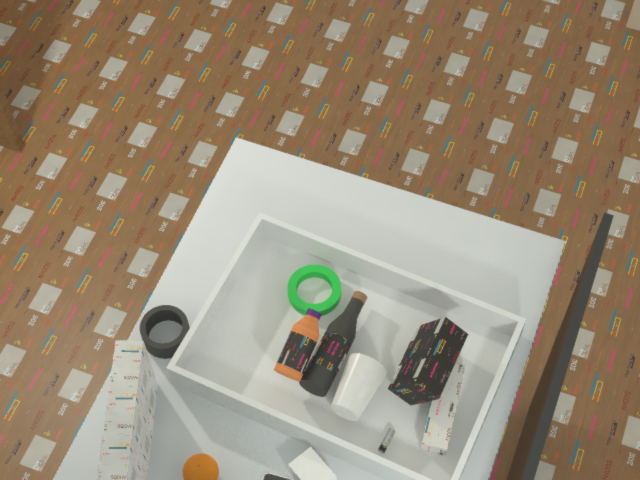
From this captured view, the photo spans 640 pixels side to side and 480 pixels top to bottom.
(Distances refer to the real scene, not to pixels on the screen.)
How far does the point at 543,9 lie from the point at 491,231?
1788 mm

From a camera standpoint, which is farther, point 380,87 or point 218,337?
point 380,87

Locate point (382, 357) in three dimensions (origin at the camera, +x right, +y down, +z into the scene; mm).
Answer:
(127, 239, 2236)

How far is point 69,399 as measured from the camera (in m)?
3.17

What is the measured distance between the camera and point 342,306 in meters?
2.30

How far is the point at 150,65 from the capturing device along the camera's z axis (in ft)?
12.52

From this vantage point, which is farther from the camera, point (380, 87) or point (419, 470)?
point (380, 87)

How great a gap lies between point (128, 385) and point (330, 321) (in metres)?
0.47

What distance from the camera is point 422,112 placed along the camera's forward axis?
145.52 inches

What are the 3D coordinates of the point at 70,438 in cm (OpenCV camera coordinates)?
(-70.5, 56.1, 310.6)

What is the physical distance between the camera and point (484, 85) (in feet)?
12.31

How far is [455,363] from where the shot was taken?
2186 mm

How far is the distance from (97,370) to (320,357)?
1.24m

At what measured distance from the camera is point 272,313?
2291 mm

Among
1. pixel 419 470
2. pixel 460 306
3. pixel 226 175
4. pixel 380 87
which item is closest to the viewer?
pixel 419 470

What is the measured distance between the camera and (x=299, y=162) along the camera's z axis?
2.50 metres

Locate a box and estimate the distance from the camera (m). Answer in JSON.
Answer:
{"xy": [443, 414], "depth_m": 2.130}

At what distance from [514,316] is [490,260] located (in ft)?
0.63
